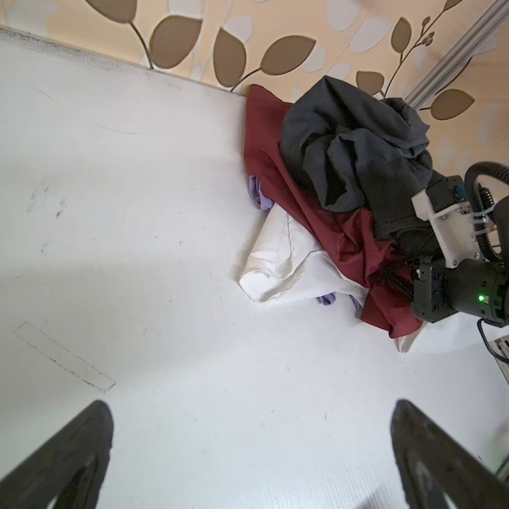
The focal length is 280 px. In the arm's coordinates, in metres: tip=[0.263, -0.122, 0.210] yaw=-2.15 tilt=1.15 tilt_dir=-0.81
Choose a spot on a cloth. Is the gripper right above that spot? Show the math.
Cloth: pixel (267, 137)
Going straight down, the gripper lands at: (142, 452)
Offset right in the picture ≈ 0.104 m
Offset up in the picture ≈ 0.410 m
Picture right, in the arm's axes = (cos(yaw), sin(yaw)) = (cos(-2.15), sin(-2.15)) = (-0.547, -0.837)
Picture up, in the arm's axes = (-sin(yaw), cos(yaw)) = (0.837, -0.547)
Move = offset right * picture right + offset up * picture up = 0.104 * (-0.547, -0.837) + 0.410 * (0.837, -0.547) = (0.286, -0.311) m
Target = tip + move = (0.263, -0.122) + (0.286, -0.311) = (0.549, -0.433) m
Length of the move = sqrt(0.286^2 + (-0.311)^2) = 0.423 m
Lined up (within 0.02 m)? 0.423 >= 0.02, so no
